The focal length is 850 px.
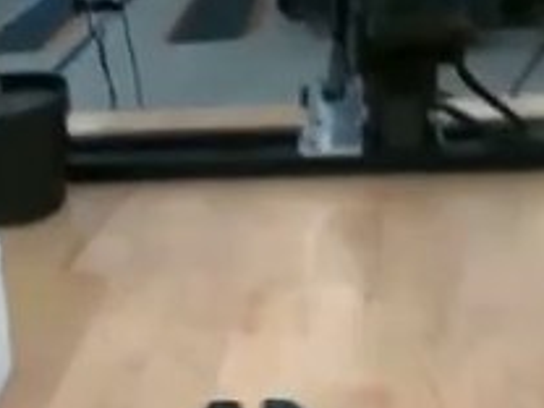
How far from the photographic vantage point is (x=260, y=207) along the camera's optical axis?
688 mm

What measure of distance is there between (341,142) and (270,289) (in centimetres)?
20.6

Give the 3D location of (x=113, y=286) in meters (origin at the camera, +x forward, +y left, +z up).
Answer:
(0.586, 0.112, -0.058)

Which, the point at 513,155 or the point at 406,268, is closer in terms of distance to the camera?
the point at 406,268

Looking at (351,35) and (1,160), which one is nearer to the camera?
(1,160)

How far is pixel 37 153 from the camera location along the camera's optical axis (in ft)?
2.18

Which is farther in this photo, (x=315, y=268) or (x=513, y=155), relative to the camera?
(x=513, y=155)

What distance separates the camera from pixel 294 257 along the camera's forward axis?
61.1 centimetres

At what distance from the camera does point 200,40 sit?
4.18 m

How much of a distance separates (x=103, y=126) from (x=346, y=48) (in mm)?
283

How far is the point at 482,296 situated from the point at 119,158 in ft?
1.15

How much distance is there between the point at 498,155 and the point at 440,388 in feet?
0.98

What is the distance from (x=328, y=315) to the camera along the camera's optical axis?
0.54m

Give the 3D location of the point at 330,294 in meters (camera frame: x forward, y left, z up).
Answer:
(0.563, -0.037, -0.060)

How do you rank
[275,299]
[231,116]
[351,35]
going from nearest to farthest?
[275,299], [351,35], [231,116]

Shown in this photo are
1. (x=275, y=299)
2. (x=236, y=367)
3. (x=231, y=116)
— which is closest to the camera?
(x=236, y=367)

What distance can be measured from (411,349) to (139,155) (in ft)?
1.14

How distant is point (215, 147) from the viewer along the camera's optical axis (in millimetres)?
759

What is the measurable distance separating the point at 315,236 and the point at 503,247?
0.13 meters

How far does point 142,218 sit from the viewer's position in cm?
68.5

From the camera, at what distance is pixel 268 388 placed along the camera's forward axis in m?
0.47

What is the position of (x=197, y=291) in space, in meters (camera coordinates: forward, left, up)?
(0.576, 0.052, -0.060)

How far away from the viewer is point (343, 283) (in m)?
0.57
